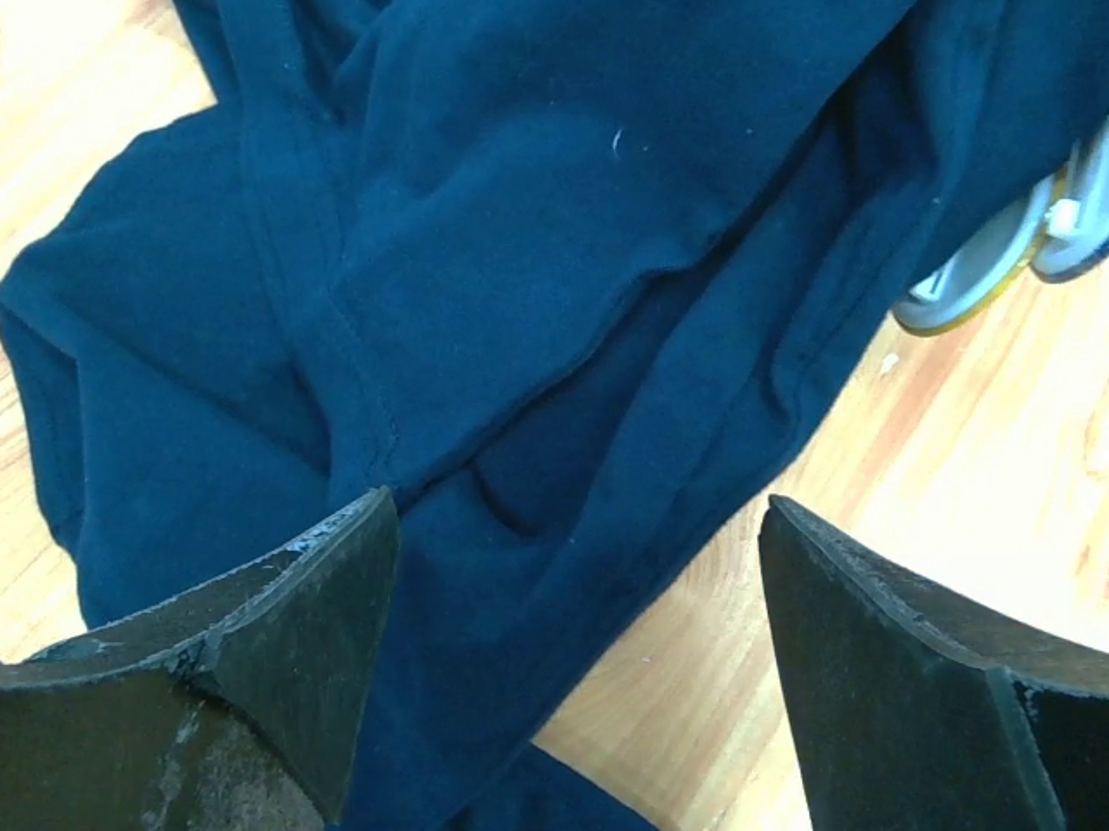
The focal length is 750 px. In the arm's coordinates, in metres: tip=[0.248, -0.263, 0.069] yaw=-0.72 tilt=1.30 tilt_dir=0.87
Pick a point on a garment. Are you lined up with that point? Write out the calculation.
Garment: pixel (494, 276)
Spot straight below the gripper: (580, 509)
Gap right in the picture: about -0.019 m
Gap up in the picture: about 0.052 m
Picture right, in the arm's axes = (cos(yaw), sin(yaw)) = (cos(-0.72), sin(-0.72)) = (0.752, -0.659)
Picture up, in the arm's axes = (-sin(yaw), cos(yaw)) = (0.659, 0.752)
Move = gap right * picture right + gap up * picture up = -0.019 * (0.752, -0.659) + 0.052 * (0.659, 0.752) = (0.020, 0.052) m
Goal = tip + move = (0.248, -0.263) + (0.020, 0.052) = (0.268, -0.211) m
Distance to move = sqrt(0.020^2 + 0.052^2) = 0.056 m
Lined up (within 0.02 m)? 0.056 >= 0.02, so no
